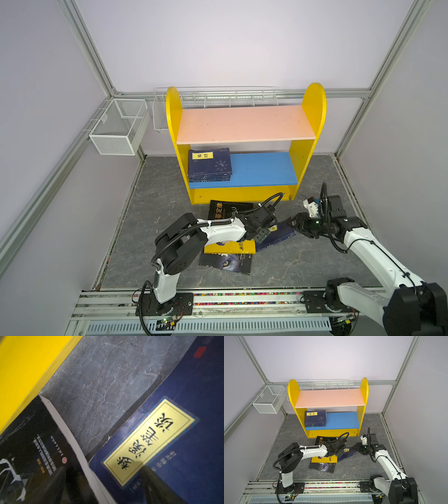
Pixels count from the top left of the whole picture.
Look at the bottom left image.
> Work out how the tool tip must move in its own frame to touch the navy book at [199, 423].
3.4 inches right, 1.8 inches up, 0.4 inches forward
